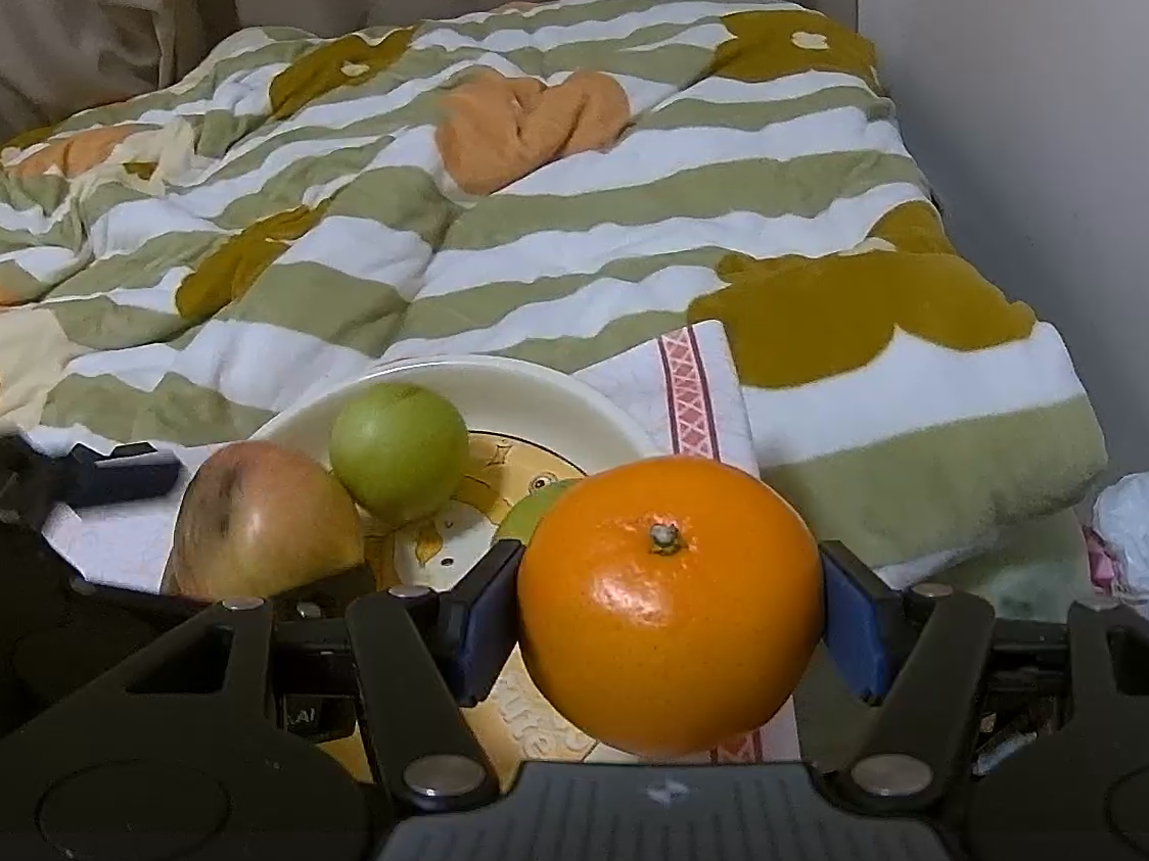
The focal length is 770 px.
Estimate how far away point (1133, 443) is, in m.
0.66
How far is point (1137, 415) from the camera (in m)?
0.64
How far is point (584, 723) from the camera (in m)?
0.11
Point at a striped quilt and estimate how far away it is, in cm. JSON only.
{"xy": [565, 181], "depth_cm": 76.9}
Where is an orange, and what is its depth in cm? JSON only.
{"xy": [668, 582], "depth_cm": 11.2}
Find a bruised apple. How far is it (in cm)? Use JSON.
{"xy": [265, 522], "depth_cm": 21.6}
